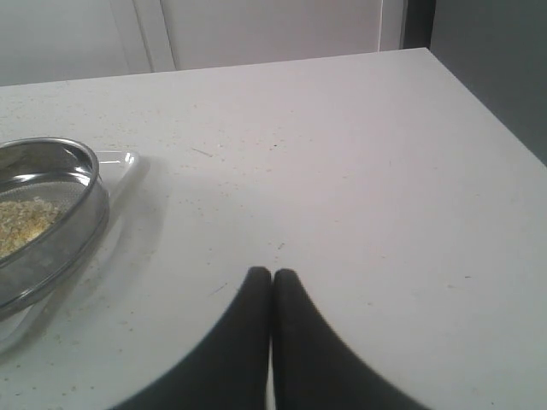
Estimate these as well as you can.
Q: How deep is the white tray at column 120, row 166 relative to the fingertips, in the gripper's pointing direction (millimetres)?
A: Approximately 346 millimetres
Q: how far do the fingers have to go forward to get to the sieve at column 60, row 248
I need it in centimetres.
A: Approximately 17.5 centimetres
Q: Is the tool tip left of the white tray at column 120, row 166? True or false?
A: False
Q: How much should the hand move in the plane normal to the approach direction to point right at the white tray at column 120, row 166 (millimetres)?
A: 164 millimetres to the left, 70 millimetres down
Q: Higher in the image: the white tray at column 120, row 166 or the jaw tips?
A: The white tray at column 120, row 166
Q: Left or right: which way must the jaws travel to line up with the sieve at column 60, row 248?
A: Left
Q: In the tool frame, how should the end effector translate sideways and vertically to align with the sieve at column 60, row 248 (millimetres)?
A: 152 millimetres to the left, 78 millimetres down
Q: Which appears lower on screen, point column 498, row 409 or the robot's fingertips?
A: Point column 498, row 409
